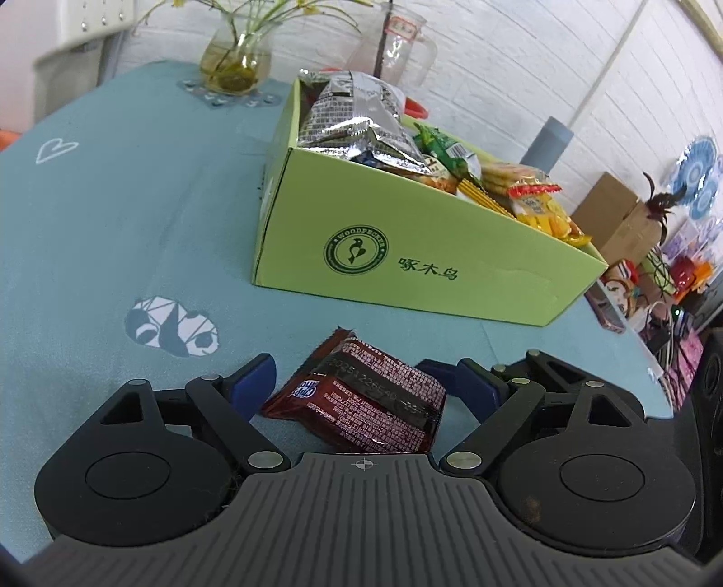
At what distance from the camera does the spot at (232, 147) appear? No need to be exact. 0.30 metres
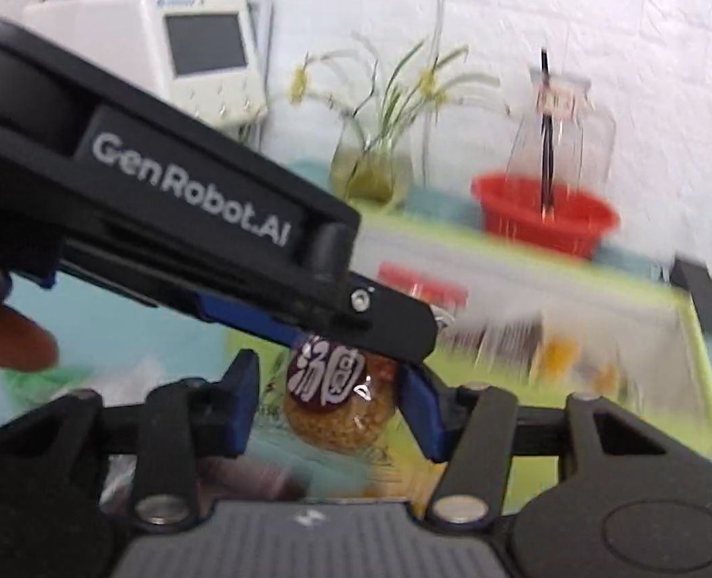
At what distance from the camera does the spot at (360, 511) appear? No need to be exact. 0.06 metres
